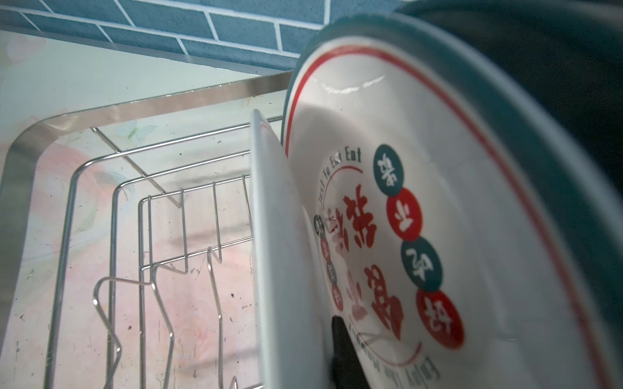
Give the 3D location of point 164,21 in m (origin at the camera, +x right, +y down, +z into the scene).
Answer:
(-0.208, -0.233, 0.300)

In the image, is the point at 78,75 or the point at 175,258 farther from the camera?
the point at 78,75

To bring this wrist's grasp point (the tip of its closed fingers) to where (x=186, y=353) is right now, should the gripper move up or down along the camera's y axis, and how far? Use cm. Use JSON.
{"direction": "down", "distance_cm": 7.6}

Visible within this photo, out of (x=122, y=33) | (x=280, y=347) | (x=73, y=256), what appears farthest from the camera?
(x=122, y=33)

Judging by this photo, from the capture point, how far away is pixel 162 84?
0.29 metres

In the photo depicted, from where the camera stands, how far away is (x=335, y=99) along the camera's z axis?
84 mm

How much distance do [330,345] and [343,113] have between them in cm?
7.9

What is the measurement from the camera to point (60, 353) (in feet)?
0.64

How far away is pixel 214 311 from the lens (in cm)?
20.9

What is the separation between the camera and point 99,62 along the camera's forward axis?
0.30 metres

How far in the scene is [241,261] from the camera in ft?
0.73

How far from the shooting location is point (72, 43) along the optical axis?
0.31m

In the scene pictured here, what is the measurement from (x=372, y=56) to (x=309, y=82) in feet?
0.12

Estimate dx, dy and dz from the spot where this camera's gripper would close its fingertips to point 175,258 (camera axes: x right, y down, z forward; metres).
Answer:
(-0.143, 0.001, 0.128)

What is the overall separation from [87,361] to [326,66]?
0.974 ft

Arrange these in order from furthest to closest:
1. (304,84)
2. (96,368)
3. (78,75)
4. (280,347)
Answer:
1. (78,75)
2. (96,368)
3. (304,84)
4. (280,347)

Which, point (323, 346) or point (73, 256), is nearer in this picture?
point (323, 346)

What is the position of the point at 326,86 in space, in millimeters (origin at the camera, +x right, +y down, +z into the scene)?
(4, -43, 87)

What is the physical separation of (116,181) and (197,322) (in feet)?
0.58

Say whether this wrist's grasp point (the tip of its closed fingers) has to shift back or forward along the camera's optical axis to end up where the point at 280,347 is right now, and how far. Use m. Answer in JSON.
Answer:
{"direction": "back", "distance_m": 0.044}

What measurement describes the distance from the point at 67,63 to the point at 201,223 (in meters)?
0.30

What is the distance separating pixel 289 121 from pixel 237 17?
25.8cm

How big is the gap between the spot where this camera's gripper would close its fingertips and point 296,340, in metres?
0.04

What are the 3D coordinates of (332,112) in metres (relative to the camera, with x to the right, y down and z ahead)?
(0.006, -0.034, 0.088)

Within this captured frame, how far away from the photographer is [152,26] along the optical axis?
308mm

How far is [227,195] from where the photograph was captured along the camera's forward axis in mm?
246
